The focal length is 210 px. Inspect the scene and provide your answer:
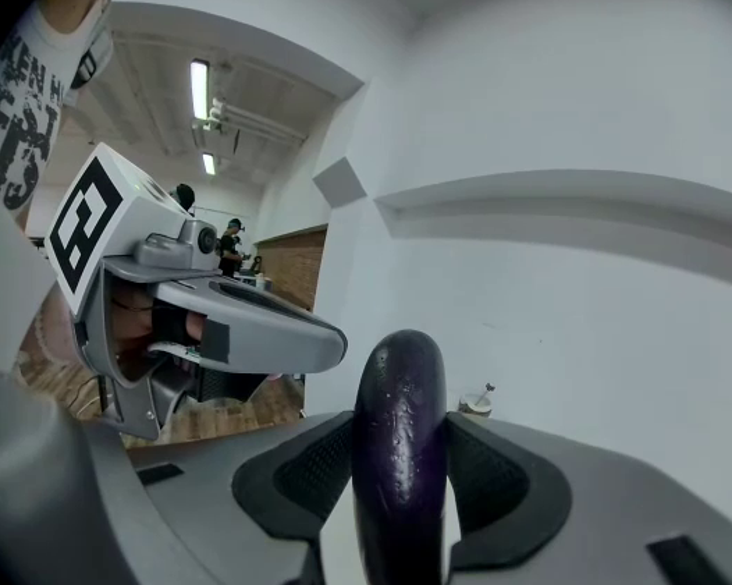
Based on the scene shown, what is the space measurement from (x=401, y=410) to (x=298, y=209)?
8.443 feet

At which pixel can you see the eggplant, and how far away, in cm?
[398,478], 6.9 cm

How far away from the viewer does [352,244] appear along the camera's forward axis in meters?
1.053

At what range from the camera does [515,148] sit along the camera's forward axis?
1.486 ft

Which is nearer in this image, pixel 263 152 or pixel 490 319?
pixel 490 319

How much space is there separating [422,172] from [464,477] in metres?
0.900

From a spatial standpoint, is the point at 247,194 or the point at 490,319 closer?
the point at 490,319

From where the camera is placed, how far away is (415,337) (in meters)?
0.110

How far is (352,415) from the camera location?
0.321ft

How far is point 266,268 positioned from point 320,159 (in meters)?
3.688

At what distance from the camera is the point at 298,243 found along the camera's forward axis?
8.655 ft

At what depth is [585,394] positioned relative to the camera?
339 millimetres

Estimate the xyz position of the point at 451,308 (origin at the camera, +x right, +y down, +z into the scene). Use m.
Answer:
(0.327, 0.059, 0.755)

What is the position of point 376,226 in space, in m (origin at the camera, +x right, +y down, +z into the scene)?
(0.048, -0.337, 1.048)

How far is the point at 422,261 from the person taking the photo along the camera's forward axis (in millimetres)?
908

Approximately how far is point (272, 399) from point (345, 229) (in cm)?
157.3

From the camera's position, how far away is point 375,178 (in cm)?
99.2
